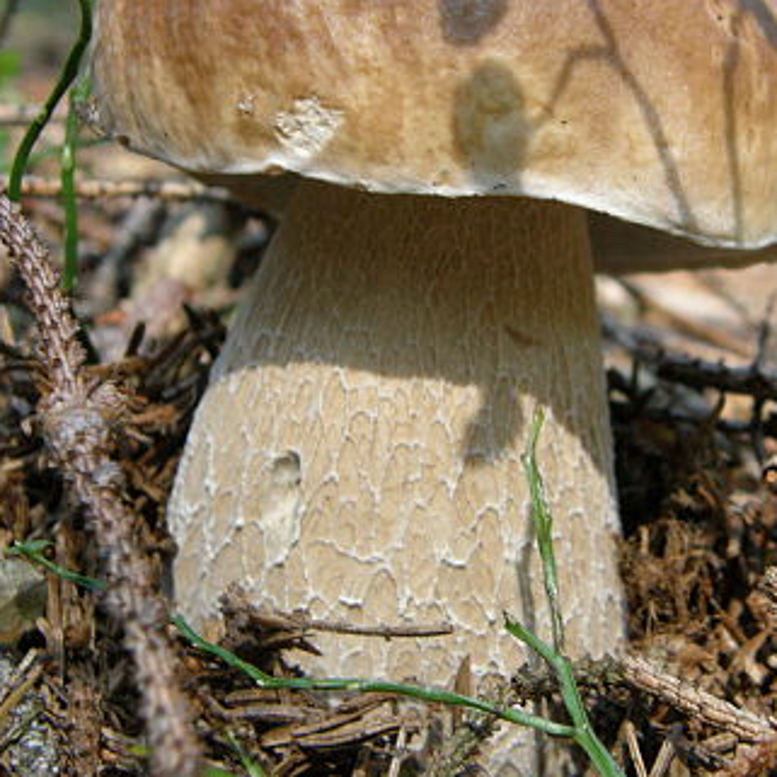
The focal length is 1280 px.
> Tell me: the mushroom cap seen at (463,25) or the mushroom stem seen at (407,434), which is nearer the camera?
mushroom cap
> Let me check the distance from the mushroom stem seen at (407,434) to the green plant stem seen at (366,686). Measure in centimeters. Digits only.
4.3
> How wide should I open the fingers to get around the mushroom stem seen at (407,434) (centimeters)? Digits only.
5.9
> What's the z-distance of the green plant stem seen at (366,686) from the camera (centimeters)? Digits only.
14.3
